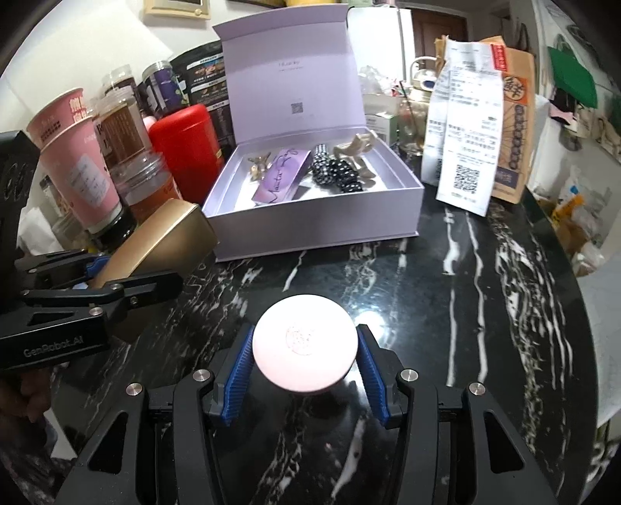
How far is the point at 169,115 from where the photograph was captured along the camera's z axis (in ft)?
0.94

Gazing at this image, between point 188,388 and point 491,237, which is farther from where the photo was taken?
point 491,237

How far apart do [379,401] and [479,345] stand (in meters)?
0.14

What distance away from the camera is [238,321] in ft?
0.66

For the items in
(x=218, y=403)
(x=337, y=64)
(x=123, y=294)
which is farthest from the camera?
(x=337, y=64)

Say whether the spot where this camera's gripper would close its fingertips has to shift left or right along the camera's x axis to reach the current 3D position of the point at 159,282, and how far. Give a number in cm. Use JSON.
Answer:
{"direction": "left", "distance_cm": 9.0}

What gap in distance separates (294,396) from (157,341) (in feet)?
0.48

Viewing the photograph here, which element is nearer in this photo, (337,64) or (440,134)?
(440,134)

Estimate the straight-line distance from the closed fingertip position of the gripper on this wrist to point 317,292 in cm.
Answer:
8.3

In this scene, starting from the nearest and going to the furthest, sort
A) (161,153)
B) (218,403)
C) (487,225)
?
(218,403) → (487,225) → (161,153)

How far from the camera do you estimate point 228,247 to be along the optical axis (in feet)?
0.79

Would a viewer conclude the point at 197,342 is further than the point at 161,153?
No

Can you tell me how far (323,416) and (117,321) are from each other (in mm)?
138

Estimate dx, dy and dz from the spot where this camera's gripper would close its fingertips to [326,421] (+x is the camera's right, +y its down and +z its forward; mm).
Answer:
(12, 68, 6)

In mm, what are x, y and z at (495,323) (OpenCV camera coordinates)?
(166, 51, 156)

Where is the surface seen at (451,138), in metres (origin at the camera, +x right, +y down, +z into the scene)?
(0.188, -0.164, 0.236)

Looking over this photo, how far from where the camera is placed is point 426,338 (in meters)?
0.16

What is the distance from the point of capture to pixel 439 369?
0.475 ft

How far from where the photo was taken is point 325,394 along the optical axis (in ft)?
0.49

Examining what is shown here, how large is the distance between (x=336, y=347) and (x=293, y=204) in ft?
0.47

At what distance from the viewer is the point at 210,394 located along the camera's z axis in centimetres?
7.1

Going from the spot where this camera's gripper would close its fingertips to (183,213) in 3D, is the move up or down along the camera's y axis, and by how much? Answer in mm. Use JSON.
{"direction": "up", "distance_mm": 70}

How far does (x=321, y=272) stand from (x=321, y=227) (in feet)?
0.14

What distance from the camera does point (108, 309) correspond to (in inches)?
3.29

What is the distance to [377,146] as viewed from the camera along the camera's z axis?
0.31 meters

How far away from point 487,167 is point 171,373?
409 mm

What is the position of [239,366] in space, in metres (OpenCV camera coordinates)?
(-0.027, 0.041, 0.089)
